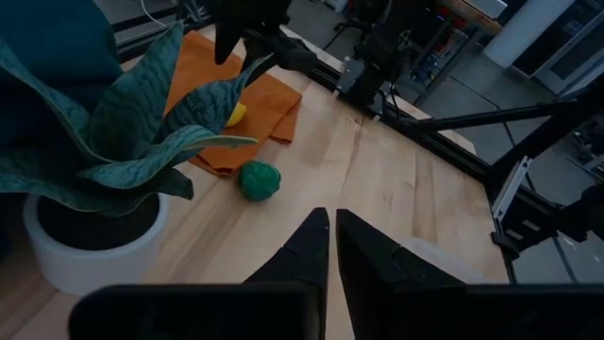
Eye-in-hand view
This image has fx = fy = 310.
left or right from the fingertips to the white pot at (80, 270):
left
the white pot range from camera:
22.1 cm
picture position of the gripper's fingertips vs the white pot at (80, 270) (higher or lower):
higher
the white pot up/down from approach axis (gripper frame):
down: 8.7 cm
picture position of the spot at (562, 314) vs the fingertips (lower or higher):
lower
